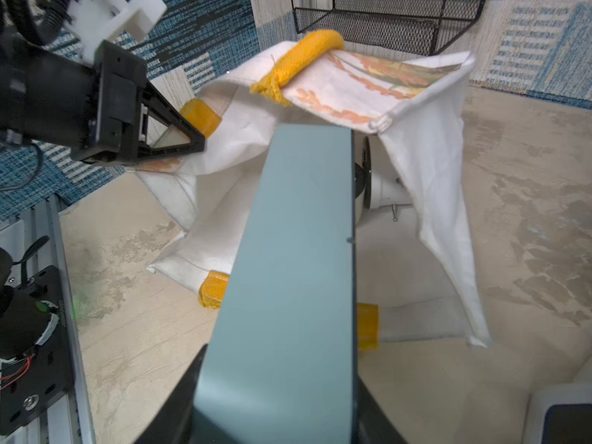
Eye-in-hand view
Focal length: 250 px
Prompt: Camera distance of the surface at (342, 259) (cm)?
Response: 8.7cm

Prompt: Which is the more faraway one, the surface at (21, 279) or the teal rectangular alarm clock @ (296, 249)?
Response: the surface at (21, 279)

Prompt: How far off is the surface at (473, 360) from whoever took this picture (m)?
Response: 0.230m

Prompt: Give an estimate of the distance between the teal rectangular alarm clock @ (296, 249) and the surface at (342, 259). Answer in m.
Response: 0.016m

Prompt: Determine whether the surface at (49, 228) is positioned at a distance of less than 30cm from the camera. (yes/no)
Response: no

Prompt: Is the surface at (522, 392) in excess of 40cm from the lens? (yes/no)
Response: no

